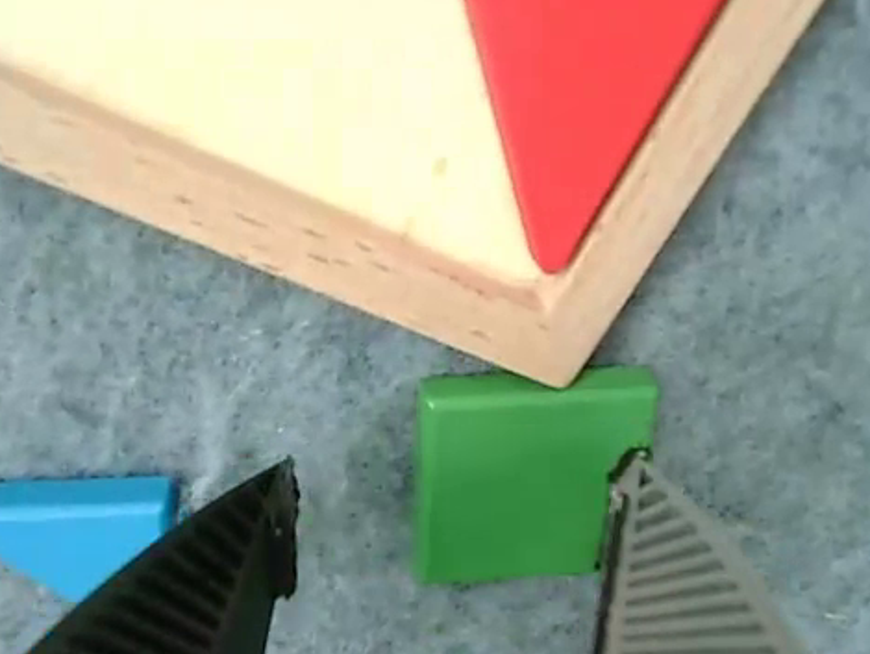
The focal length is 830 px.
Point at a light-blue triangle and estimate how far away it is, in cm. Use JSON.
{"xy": [69, 532], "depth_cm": 12.6}
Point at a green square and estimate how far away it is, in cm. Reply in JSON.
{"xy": [517, 456], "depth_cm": 12.5}
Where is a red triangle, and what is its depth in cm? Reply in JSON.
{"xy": [591, 12], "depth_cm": 9.7}
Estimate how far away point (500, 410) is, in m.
0.122
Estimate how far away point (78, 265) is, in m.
0.117
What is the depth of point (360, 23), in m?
0.103
